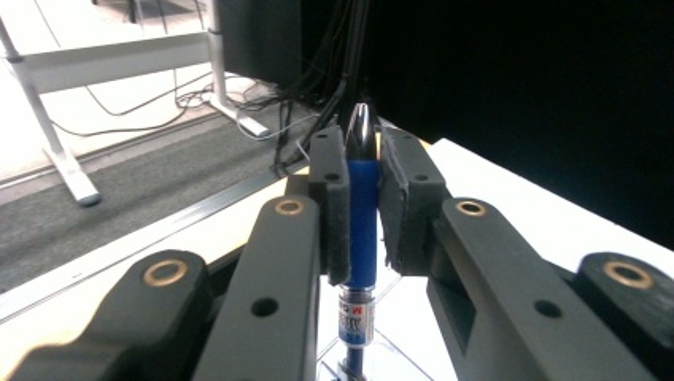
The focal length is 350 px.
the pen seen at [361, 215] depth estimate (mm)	109
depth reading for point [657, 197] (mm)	914
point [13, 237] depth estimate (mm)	1080
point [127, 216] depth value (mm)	1216
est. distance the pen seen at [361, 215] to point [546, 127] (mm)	1133
